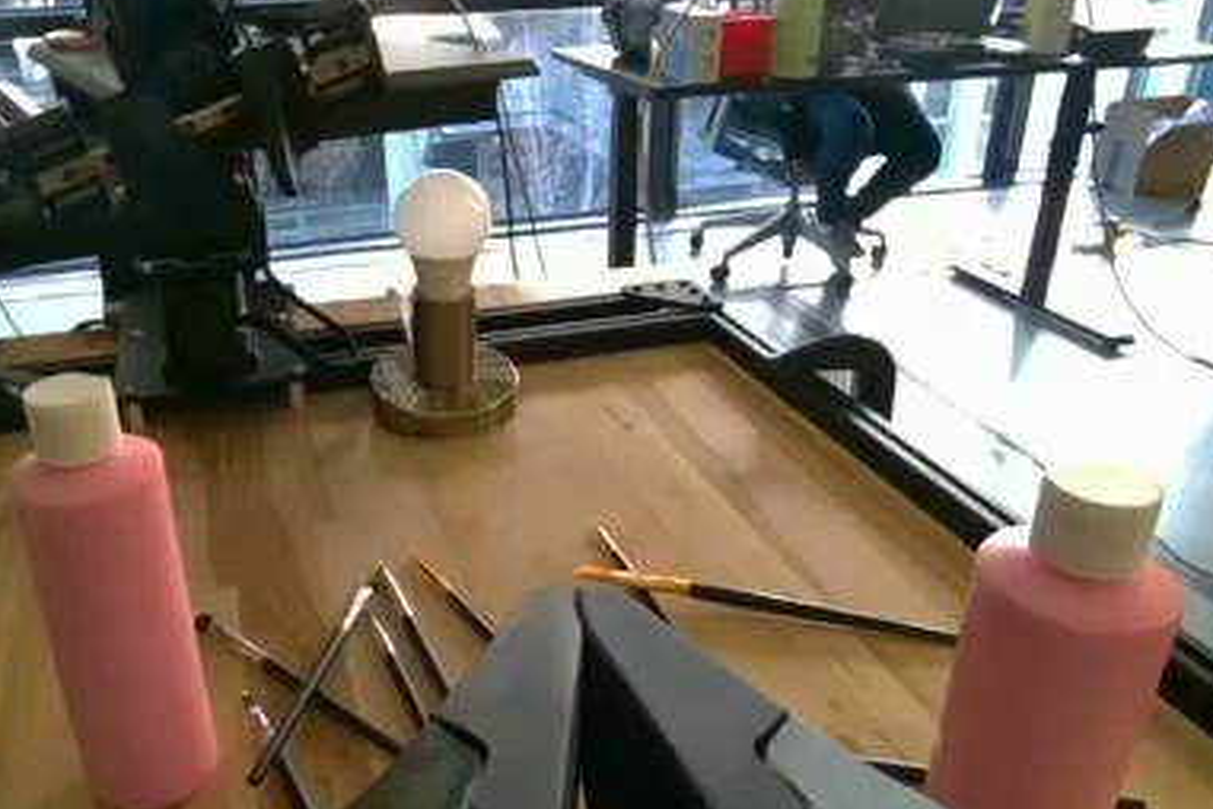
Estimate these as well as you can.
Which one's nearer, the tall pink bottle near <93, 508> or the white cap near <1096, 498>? the white cap
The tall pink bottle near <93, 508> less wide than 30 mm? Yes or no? no
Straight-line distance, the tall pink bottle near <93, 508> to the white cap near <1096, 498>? 280 mm
